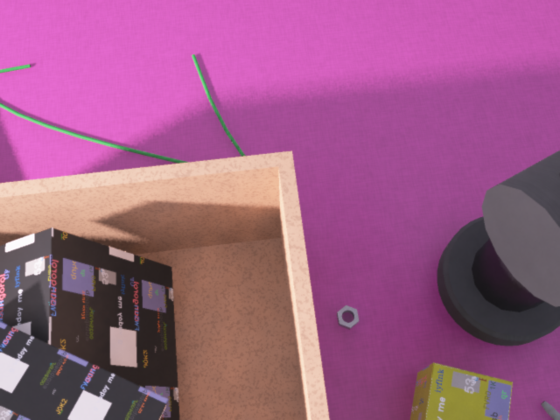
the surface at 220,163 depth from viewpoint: 47 centimetres.
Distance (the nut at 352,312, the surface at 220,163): 22 centimetres.
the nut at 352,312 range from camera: 59 centimetres.
